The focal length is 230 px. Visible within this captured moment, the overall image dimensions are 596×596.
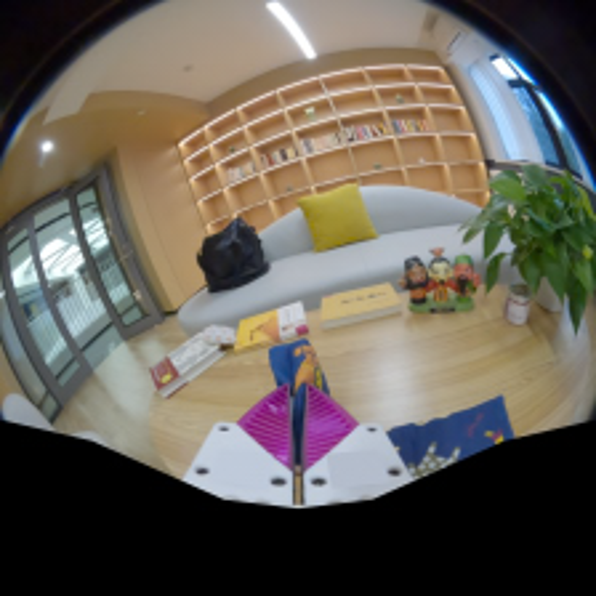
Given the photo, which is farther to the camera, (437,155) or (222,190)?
(222,190)

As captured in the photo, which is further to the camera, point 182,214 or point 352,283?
point 182,214

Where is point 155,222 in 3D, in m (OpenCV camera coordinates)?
(-1.629, -0.856, 2.191)

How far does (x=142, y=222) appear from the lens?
201.3 centimetres

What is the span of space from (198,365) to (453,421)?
0.572 m

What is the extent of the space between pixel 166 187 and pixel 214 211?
889 mm

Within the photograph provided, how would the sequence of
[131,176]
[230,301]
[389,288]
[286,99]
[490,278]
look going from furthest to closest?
1. [286,99]
2. [131,176]
3. [230,301]
4. [389,288]
5. [490,278]

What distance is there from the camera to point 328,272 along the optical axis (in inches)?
40.99

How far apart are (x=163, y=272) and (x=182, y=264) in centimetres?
30.4

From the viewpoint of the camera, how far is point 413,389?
1.077 ft

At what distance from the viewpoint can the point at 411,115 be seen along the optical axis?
1920 mm

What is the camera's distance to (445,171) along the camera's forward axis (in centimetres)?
210.0

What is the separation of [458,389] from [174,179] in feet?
10.849

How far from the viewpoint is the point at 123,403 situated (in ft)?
3.857

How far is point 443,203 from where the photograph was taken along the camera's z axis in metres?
1.217

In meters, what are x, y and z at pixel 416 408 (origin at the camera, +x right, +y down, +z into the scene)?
(0.182, 0.172, 0.295)

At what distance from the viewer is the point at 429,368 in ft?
1.158

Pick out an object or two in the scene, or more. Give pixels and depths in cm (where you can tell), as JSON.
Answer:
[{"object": "wooden floor", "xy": [400, 360], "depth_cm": 39.8}, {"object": "leafy green plant", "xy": [546, 227]}, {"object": "yellow cushion", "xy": [339, 216], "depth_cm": 133.8}, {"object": "strip light", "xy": [288, 27]}, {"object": "black bag", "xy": [232, 256], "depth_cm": 118.1}]
